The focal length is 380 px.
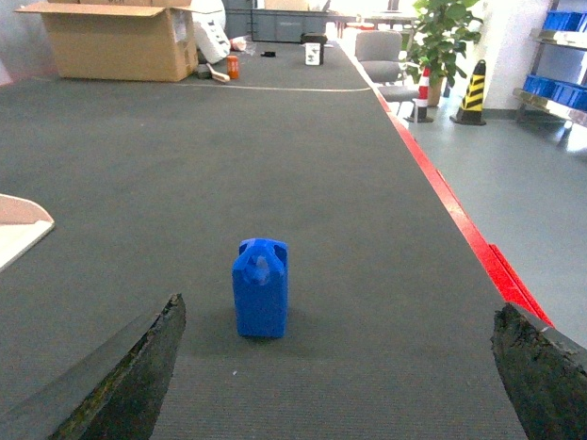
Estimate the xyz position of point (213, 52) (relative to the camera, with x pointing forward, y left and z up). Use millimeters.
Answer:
(1851, 390, 818)

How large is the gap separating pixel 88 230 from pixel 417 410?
0.482 m

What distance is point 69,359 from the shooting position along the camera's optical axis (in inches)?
13.54

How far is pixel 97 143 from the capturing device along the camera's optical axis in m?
0.863

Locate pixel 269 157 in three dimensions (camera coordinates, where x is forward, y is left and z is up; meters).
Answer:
(0.808, 0.050, 0.132)

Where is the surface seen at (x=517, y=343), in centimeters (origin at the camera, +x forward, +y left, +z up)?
(8.7, -5.3, -2.9)

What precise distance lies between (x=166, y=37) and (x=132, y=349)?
154.8 cm

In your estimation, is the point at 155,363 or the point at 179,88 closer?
the point at 155,363

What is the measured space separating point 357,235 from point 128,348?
0.478 meters

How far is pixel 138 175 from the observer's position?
712 mm

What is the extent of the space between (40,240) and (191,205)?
8.22 inches

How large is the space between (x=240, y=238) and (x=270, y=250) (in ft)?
0.642

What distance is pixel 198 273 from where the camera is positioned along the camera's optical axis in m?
0.455

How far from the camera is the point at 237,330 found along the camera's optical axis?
36.4 centimetres

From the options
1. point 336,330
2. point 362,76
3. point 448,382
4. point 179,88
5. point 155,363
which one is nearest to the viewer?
point 155,363

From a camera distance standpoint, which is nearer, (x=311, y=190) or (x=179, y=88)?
(x=311, y=190)

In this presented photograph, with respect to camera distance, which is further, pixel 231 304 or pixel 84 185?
pixel 84 185

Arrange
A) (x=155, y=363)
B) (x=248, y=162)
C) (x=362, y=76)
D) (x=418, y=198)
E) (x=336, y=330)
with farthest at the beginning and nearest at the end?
(x=362, y=76)
(x=248, y=162)
(x=418, y=198)
(x=336, y=330)
(x=155, y=363)

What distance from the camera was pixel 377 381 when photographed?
32.4cm

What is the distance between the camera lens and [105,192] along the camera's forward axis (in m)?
0.648

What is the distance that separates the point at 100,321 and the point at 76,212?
0.883 ft

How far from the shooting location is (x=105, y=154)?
0.800 m

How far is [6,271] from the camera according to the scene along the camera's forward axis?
17.92 inches
